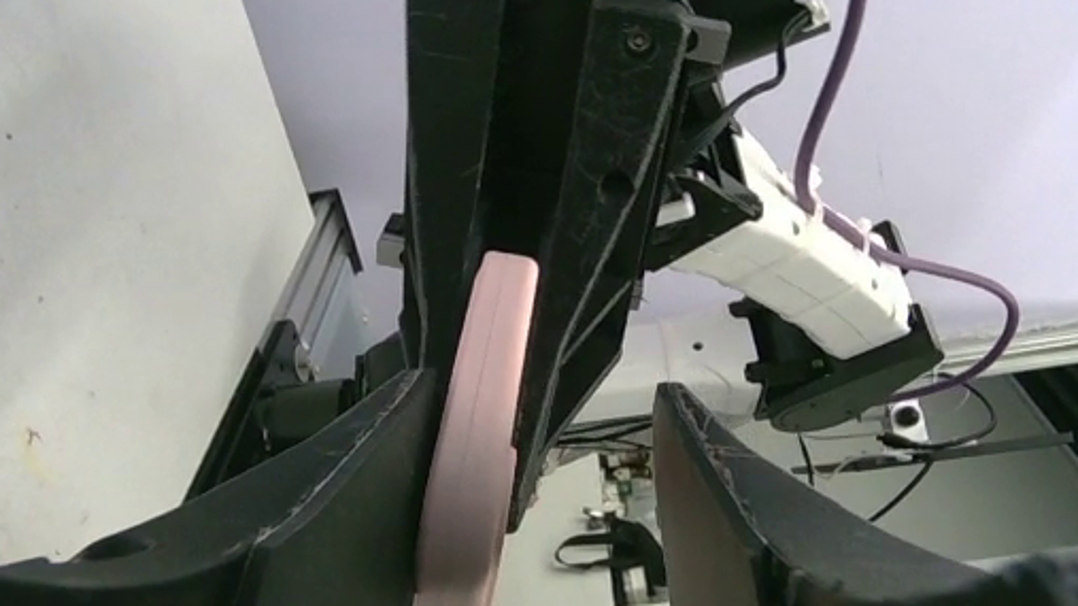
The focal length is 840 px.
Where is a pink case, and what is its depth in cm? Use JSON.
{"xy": [475, 456], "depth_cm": 13.4}
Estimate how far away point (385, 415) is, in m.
0.118
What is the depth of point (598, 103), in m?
0.190
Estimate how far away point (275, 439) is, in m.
0.555
